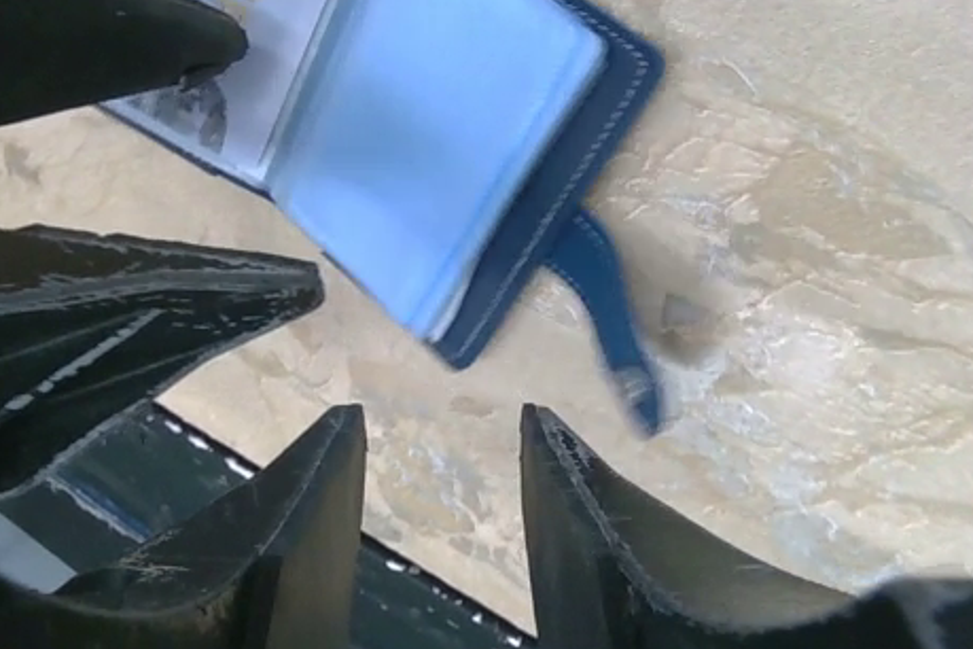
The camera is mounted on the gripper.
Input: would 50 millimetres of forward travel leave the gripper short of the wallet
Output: Yep
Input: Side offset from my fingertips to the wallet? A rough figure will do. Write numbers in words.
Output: Left: two millimetres
